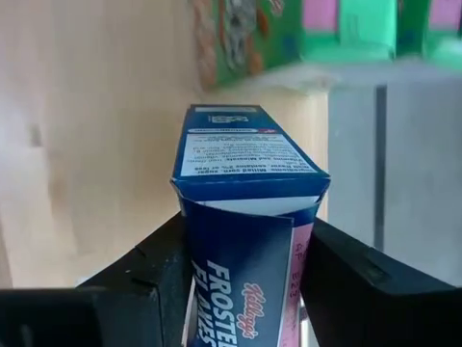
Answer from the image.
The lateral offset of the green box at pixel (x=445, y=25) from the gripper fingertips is 3.0 in right.
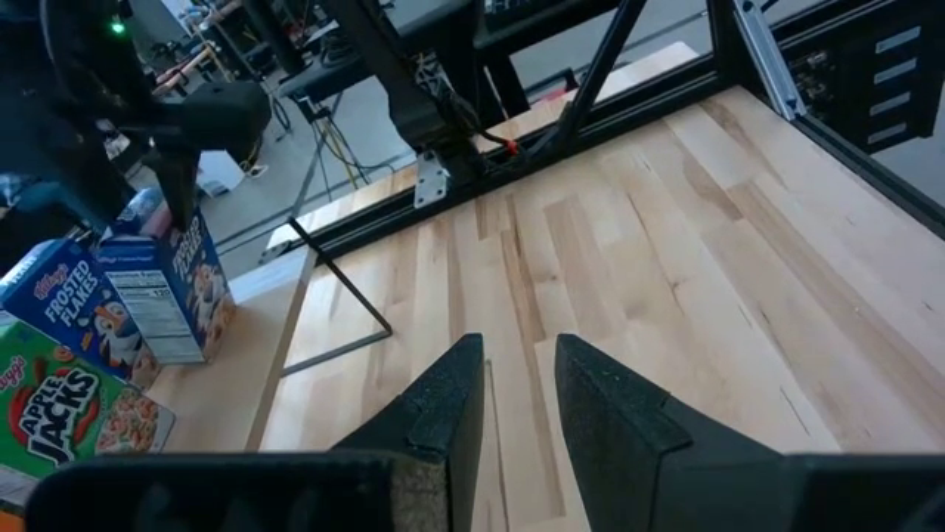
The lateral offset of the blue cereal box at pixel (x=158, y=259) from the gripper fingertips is 9.0 in left.
